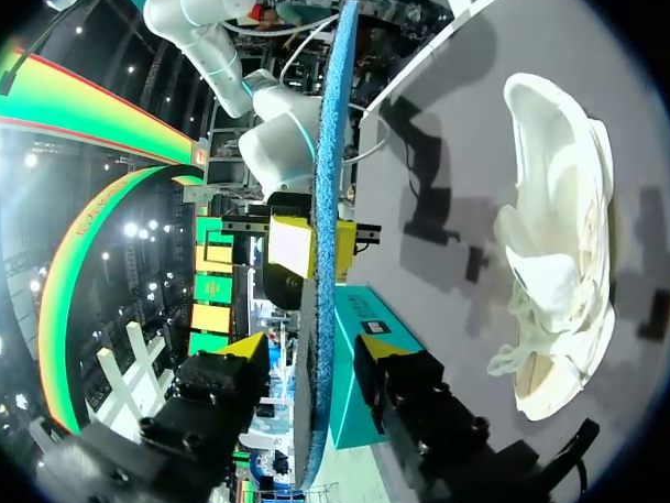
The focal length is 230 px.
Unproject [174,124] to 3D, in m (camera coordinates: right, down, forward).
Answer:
(-4.364, -3.515, 4.571)

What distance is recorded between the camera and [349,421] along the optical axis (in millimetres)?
377

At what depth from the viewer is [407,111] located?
48.0 centimetres

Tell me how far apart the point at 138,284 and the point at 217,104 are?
5.06m

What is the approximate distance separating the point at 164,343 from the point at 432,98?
719.7 cm

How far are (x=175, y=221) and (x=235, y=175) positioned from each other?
209.02 inches

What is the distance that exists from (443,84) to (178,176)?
635.8 cm

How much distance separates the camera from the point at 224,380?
0.207 feet

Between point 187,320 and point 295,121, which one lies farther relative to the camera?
point 187,320

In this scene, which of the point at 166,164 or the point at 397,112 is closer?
the point at 397,112

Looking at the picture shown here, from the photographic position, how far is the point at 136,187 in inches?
132.71

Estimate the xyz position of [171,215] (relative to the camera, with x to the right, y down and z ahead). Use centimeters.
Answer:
(-470.1, -105.6, 545.3)

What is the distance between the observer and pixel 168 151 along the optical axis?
14.195ft

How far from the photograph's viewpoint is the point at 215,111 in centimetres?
180.9

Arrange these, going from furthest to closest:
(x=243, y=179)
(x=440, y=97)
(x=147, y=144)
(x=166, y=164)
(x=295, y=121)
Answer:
(x=166, y=164)
(x=147, y=144)
(x=243, y=179)
(x=440, y=97)
(x=295, y=121)

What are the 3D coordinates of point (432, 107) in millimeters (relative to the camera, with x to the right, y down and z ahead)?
(201, -289, 374)

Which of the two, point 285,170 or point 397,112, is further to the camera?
point 397,112

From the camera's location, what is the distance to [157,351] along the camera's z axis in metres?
4.29

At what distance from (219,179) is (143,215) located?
13.881ft

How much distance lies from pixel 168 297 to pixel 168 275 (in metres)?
0.69

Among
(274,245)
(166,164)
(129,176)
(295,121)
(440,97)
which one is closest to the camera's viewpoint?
(274,245)

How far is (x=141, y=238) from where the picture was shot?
429.5cm

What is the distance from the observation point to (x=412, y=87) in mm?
444
